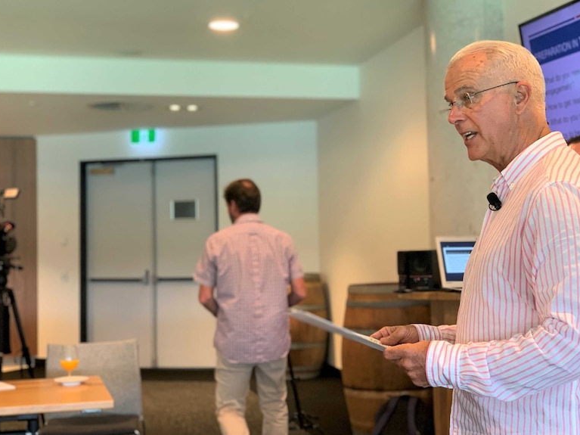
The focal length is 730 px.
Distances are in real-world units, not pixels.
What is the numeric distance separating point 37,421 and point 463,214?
207 cm

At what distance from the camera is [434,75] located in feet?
12.0

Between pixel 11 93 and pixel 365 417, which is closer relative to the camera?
pixel 365 417

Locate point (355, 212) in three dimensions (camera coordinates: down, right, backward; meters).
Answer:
(-0.04, 0.55, -6.16)

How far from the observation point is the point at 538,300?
1183 mm

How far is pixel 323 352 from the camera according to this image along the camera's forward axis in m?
6.56

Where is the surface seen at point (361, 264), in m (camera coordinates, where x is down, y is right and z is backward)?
(0.39, 0.59, -6.05)

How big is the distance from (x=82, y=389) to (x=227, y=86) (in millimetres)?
3456

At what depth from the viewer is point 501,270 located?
126 cm

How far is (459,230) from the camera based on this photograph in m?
3.50

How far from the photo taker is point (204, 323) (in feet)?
24.5

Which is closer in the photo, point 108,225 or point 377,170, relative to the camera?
point 377,170

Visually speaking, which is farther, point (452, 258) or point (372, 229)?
point (372, 229)

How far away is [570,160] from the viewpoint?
1254 millimetres

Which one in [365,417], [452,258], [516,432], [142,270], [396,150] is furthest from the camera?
[142,270]

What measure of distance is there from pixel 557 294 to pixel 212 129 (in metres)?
6.54

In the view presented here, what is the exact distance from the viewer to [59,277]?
777 cm

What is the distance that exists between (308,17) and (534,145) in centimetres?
354

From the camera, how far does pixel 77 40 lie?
5085 millimetres

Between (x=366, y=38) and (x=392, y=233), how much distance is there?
56.7 inches

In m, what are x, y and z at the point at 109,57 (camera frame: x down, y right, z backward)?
(-1.23, -1.38, -5.59)

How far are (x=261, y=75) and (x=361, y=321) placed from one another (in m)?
2.63

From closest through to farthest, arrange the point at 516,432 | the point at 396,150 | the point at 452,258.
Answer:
the point at 516,432 < the point at 452,258 < the point at 396,150
